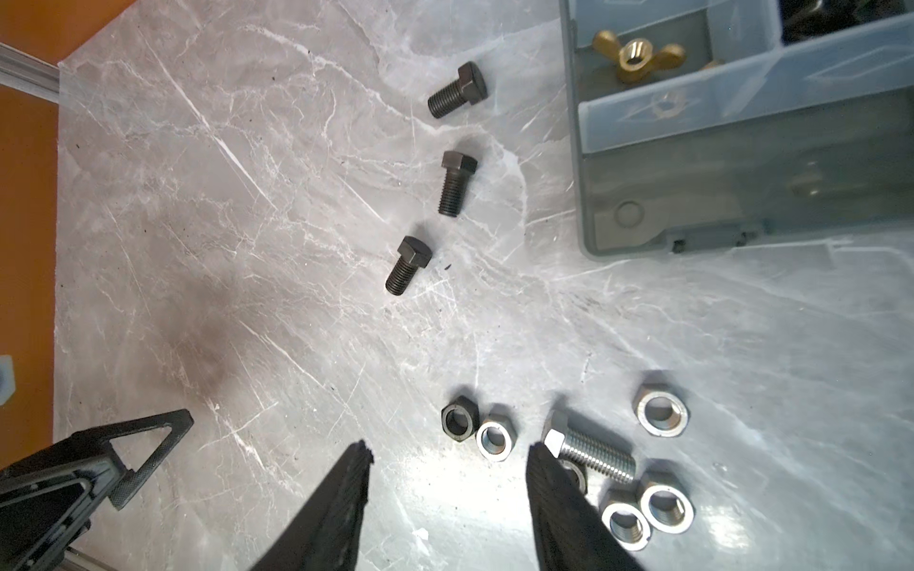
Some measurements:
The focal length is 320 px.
On a centred gripper, which side is a bumper pad against the brass-coloured wing nut located at column 639, row 53 least needed, right or left?
Left.

The black hex nut located at column 460, row 419 is not as close as the brass-coloured wing nut located at column 639, row 53 to which side edge of the photo, left or right?
Right.

